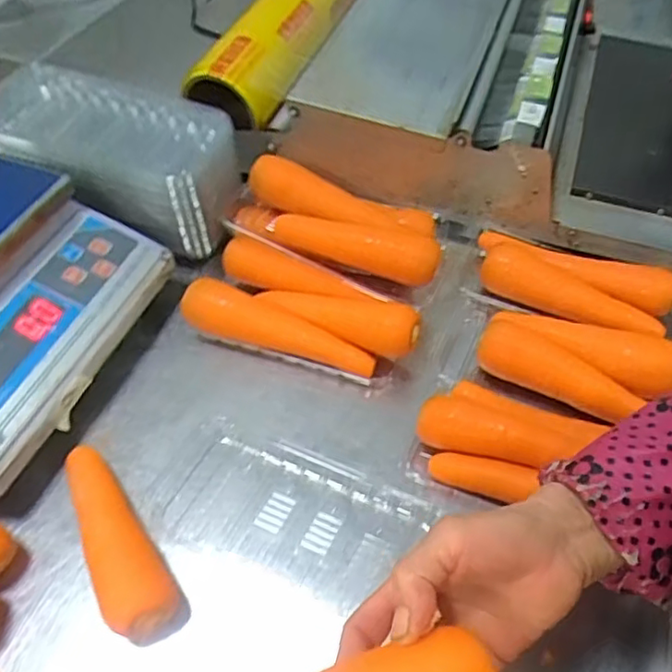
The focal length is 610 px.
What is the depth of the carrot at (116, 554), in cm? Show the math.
Edge pixels: (68, 454), (163, 626)
True span ≈ 15.0 cm
Span in pixels = √((163 - 68)² + (626 - 454)²) = 196 px
Depth = focal length · true span / span in pixels = 610 · 15.0 / 196 = 46.7 cm
